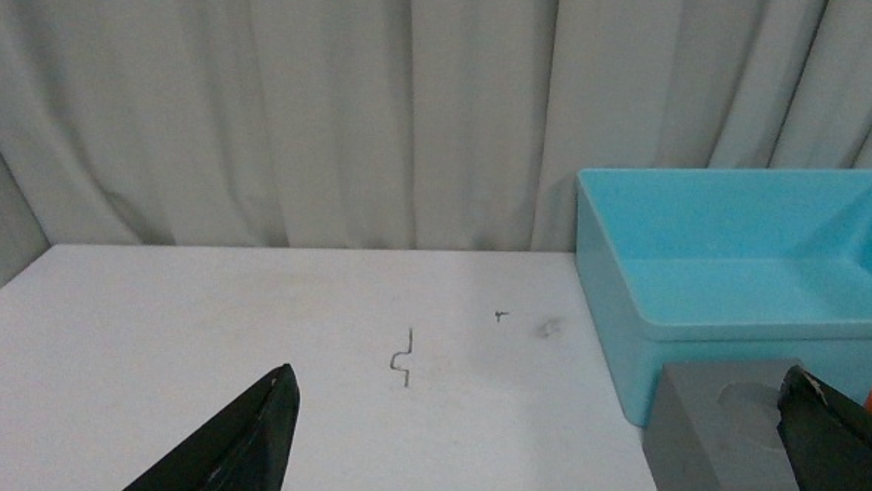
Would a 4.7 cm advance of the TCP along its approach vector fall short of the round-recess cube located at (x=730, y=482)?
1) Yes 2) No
1) Yes
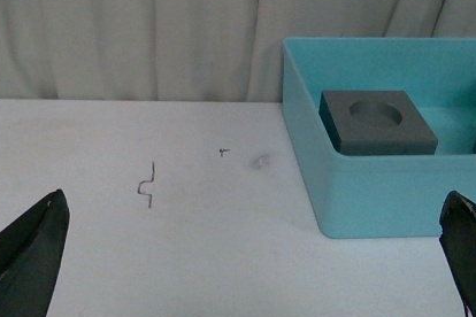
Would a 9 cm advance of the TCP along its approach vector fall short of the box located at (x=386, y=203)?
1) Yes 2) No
1) Yes
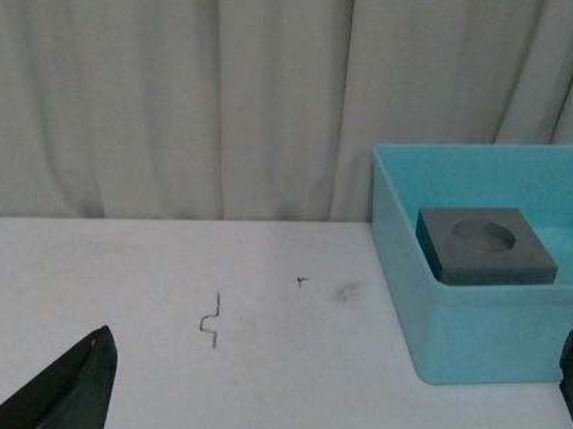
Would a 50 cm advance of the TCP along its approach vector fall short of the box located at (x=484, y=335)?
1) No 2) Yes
1) No
